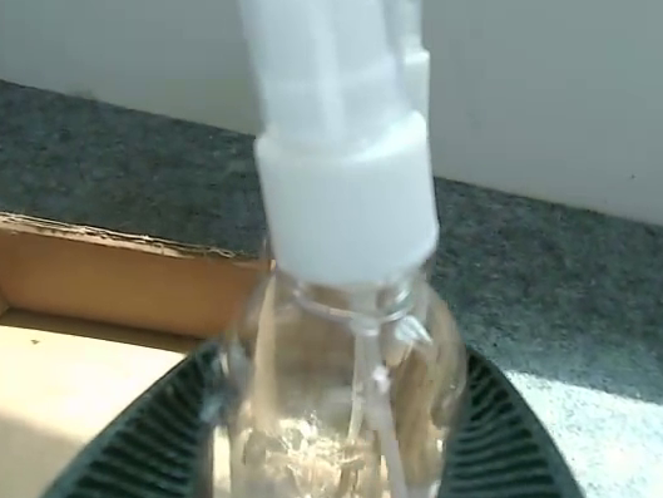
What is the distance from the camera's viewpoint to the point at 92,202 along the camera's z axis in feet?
0.80

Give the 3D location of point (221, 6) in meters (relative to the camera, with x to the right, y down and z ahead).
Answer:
(-0.052, -0.113, 0.262)

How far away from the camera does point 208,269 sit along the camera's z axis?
18.0 cm

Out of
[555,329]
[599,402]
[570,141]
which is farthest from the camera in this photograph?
[570,141]

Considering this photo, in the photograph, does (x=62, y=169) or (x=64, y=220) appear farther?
(x=62, y=169)

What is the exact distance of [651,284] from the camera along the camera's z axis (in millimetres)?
258

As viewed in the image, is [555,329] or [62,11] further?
[62,11]

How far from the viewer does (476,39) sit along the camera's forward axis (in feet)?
0.82

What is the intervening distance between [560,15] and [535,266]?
107 millimetres

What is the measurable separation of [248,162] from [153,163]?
46 millimetres

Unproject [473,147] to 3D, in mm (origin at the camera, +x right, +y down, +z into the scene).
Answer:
(71, -51, 284)

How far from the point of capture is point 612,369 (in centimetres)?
21.8

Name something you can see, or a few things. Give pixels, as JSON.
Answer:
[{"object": "capped clear bottle", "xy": [337, 442]}]

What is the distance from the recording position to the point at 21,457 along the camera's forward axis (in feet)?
0.53

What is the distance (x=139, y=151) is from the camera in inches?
10.91

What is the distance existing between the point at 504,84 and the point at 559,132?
0.04 meters

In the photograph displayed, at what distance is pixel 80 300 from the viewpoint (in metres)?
0.19

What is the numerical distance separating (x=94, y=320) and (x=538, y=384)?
0.525ft
